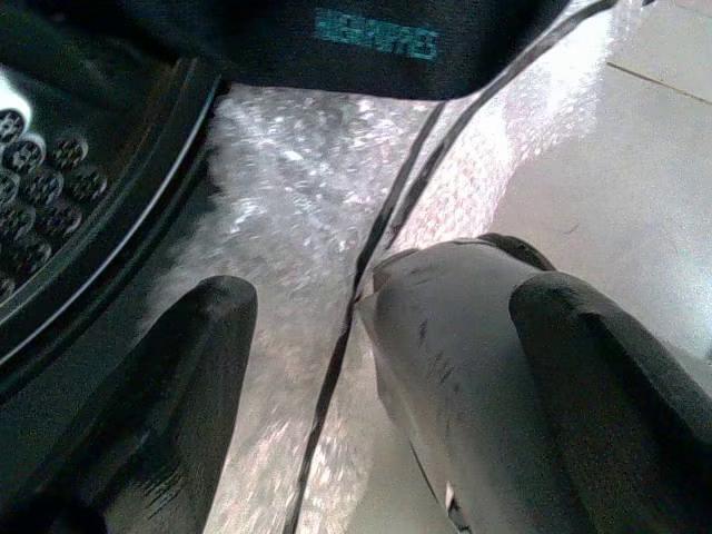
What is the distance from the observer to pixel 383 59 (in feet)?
0.424

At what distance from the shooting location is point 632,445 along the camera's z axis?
0.207 feet

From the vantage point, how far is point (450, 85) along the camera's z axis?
0.140 meters

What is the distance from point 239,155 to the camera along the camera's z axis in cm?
13.4

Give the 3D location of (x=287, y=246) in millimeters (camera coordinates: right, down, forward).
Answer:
(-24, -6, 145)

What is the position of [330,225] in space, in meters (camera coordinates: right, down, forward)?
(-0.010, -0.014, 0.156)

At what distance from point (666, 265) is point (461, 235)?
0.931 ft

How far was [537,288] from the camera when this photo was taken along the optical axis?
90mm

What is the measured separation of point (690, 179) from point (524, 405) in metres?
0.457

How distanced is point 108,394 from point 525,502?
0.236 feet

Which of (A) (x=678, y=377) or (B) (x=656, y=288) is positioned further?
(B) (x=656, y=288)

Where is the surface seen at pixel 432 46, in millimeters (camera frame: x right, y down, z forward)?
(21, -64, 131)

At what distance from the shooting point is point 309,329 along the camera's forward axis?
0.158m

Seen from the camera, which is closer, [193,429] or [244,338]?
[193,429]

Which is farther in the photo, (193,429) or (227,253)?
(227,253)

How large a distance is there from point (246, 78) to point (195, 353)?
0.087 metres

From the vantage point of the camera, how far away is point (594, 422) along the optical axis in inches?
2.81

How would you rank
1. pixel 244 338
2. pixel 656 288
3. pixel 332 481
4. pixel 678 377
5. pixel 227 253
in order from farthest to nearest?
pixel 656 288
pixel 332 481
pixel 227 253
pixel 244 338
pixel 678 377

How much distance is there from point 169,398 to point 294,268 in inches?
3.54

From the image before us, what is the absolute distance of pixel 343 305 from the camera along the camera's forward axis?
17.0cm

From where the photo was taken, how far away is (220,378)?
78 millimetres

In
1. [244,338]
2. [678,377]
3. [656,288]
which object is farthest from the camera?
[656,288]
